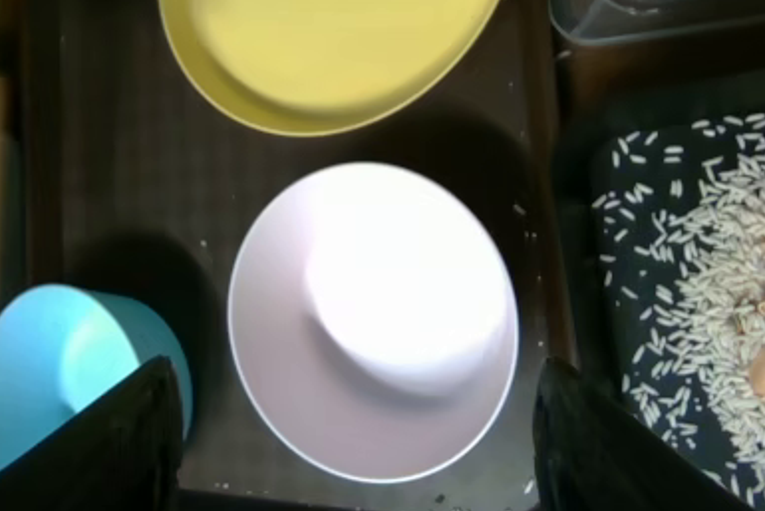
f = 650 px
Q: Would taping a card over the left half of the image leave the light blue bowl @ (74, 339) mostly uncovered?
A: no
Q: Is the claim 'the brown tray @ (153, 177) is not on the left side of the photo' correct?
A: no
